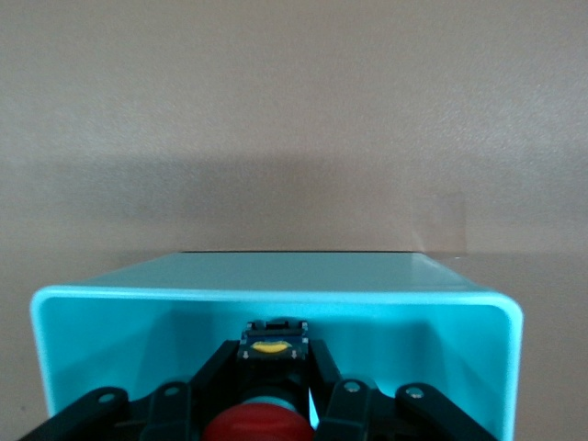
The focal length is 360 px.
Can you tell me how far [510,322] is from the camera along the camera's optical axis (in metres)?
0.095

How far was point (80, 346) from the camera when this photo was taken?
11.9 cm

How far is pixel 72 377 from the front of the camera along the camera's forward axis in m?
0.116

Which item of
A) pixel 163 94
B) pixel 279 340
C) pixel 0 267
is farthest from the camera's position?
pixel 0 267

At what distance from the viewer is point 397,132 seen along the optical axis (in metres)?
0.155

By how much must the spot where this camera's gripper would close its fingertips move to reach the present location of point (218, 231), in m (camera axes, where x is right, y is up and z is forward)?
(-0.028, 0.059, 0.008)

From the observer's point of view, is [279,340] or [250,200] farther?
[250,200]

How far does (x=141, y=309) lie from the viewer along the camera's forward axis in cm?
15.4

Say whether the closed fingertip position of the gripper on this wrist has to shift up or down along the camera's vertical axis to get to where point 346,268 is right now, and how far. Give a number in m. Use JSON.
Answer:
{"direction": "up", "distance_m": 0.046}

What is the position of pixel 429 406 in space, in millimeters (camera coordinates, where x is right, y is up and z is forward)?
(39, -53, 103)

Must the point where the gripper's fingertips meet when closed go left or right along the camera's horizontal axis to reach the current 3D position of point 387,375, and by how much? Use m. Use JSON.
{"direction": "right", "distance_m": 0.055}

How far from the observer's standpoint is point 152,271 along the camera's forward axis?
13.3 cm

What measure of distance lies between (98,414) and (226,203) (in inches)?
3.83

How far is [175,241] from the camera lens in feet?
0.579

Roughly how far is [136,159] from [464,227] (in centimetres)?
15.6

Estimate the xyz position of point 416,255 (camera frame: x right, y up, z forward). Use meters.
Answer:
(0.053, -0.014, 0.158)

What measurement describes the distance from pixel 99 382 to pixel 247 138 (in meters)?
0.114

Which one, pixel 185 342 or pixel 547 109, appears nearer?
pixel 547 109

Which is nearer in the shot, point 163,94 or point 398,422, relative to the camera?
point 398,422

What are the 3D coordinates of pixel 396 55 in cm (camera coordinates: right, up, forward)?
(4.2, 7.1, 14.9)

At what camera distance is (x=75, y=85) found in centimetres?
16.8

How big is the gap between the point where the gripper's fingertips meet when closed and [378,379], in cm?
5.4

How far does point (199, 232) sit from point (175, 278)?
56 millimetres

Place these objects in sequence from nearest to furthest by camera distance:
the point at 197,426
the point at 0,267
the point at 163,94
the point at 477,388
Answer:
the point at 197,426 → the point at 477,388 → the point at 163,94 → the point at 0,267

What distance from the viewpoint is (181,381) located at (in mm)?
117

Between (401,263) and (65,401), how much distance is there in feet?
0.412

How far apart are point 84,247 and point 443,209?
0.178 meters
